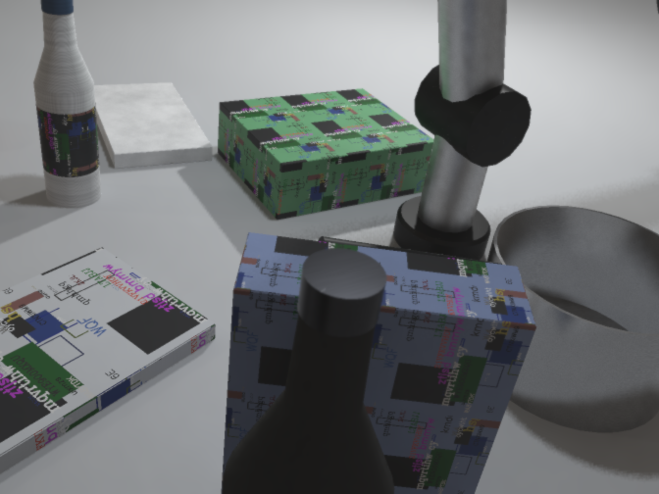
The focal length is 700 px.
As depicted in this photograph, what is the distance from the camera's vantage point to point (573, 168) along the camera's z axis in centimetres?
106.6

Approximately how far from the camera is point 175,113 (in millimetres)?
1001

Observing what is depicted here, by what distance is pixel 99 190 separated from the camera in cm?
82.4

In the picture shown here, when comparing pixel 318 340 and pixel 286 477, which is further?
pixel 286 477

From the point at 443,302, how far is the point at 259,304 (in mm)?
97

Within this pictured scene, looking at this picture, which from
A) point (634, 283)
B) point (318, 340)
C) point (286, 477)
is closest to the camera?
point (318, 340)

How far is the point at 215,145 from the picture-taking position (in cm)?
97.9

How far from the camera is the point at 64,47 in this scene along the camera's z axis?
2.354 ft

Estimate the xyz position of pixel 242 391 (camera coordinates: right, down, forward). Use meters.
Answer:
(-0.049, 0.082, 0.397)

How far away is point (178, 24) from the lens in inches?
54.95

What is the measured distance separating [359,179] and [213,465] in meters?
0.43

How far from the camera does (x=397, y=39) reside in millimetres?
1495

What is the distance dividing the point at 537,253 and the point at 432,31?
97.6 centimetres

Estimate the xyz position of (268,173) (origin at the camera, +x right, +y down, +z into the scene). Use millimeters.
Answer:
(-73, -86, 833)

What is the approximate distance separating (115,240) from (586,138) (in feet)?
2.62

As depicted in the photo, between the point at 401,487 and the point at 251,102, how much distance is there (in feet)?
2.03

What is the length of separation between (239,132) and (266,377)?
54.2 cm

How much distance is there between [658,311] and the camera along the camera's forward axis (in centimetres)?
69.6

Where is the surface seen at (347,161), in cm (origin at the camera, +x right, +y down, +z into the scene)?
(2.2, -10.3, 84.2)

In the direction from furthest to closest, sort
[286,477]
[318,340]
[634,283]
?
[634,283] > [286,477] > [318,340]

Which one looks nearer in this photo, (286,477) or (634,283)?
(286,477)

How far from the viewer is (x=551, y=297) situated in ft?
2.52
